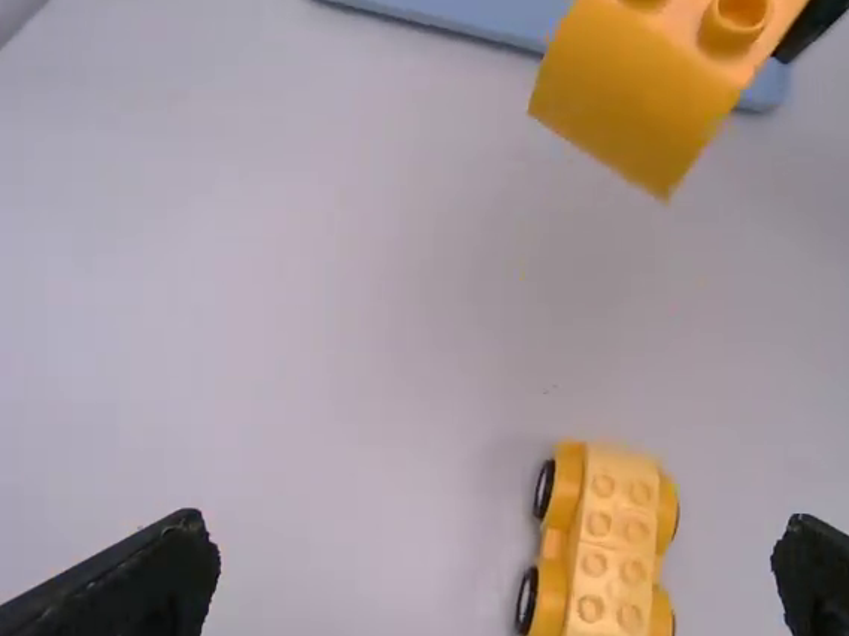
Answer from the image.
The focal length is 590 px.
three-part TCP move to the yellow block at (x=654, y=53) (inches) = right 1, up 3 and forward 1
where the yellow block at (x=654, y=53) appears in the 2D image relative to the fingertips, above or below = above
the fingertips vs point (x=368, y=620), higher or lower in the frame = higher
